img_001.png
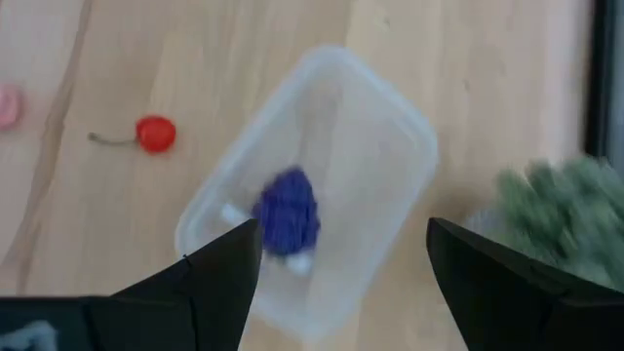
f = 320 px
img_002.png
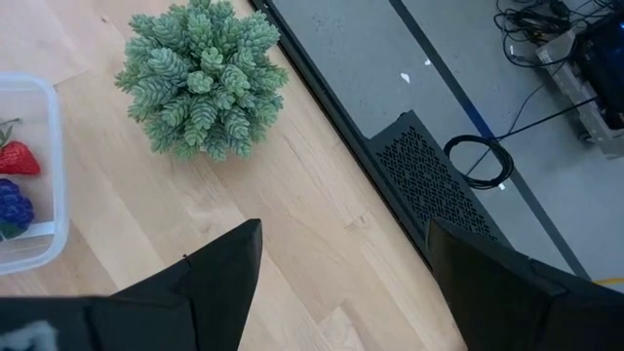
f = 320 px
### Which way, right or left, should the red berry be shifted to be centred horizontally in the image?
right

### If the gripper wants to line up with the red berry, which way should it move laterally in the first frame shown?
left

